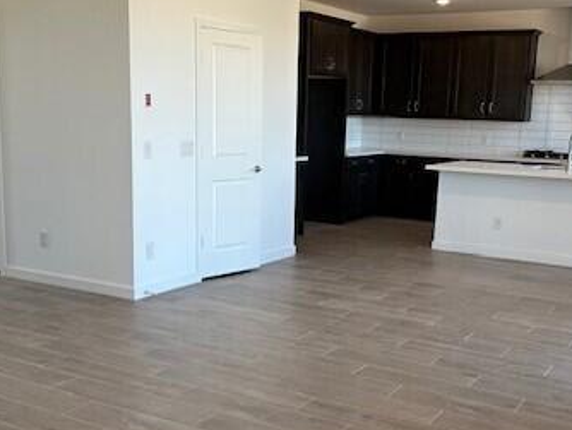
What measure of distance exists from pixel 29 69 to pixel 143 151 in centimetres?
115

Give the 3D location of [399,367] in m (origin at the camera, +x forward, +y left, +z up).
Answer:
(4.34, -0.65, -0.87)

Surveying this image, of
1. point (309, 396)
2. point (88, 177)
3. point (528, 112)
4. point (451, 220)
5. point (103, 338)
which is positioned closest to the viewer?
point (309, 396)

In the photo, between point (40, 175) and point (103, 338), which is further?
point (40, 175)

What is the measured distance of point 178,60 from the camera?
19.6 ft

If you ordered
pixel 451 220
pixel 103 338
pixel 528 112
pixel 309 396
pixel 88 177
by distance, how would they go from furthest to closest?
pixel 528 112 > pixel 451 220 > pixel 88 177 > pixel 103 338 > pixel 309 396

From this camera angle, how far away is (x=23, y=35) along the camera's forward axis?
19.9 feet

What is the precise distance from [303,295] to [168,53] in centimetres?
209

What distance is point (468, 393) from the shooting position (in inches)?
155

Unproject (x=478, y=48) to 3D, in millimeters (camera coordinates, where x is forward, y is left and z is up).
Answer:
(9825, -2449, 2102)

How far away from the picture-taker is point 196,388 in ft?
13.1

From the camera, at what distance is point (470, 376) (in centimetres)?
421

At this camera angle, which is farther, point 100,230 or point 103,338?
point 100,230

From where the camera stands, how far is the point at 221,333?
497 cm

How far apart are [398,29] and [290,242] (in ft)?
14.7

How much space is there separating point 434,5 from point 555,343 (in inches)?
230

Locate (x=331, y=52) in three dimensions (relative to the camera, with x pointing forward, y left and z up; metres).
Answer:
(9.12, -0.54, 1.89)

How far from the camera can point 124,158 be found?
5.66 m

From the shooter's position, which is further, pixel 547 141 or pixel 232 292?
pixel 547 141

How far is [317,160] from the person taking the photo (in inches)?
389

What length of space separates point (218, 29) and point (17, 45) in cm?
153

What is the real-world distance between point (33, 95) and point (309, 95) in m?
4.13

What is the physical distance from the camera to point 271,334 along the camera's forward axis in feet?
16.2
